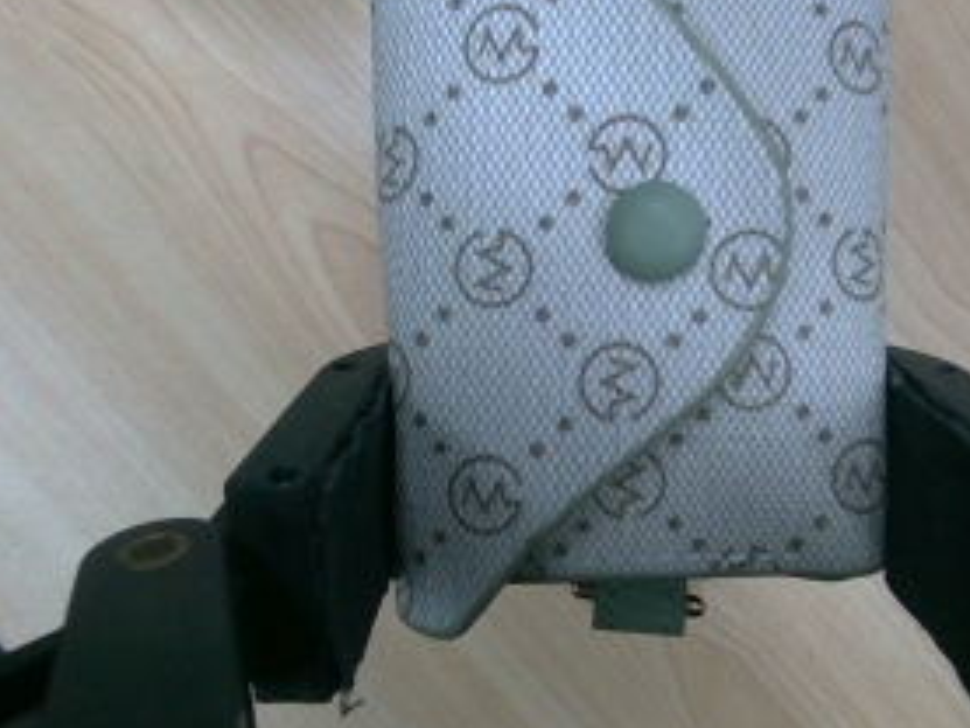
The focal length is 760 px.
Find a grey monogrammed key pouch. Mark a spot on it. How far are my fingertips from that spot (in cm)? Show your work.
Where the fingertips would meet: pixel (629, 390), depth ~ 11.2 cm
Grey monogrammed key pouch: pixel (628, 71), depth ~ 7.8 cm
Ahead = object depth - fingertip depth = 7.8 - 11.2 = -3.4 cm
Right of the fingertips ~ -0.3 cm
Down from the fingertips ~ -3.5 cm
Straight-line distance = sqrt(ahead**2 + right**2 + down**2) = sqrt((-3.4)**2 + (-0.3)**2 + (-3.5)**2) = 4.9 cm
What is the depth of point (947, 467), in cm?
7.7
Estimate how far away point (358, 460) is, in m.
0.08
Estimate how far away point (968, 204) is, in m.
0.22
